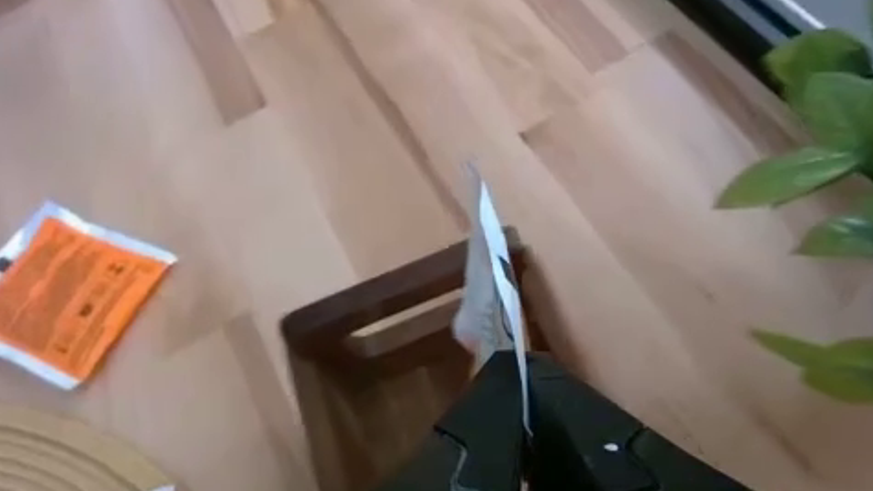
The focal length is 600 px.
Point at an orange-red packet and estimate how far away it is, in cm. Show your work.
Location: (46, 306)
Endpoints: (6, 358), (101, 228)
Apparent size = sqrt((101 - 6)^2 + (358 - 228)^2) = 161 px
Actual size ≈ 6.5 cm
Distance from the camera = focal length * actual size / apparent size = 600 * 6.5 / 161 = 24.2 cm
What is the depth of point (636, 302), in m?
0.216
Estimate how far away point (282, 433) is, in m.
0.214
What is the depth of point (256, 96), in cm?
28.9
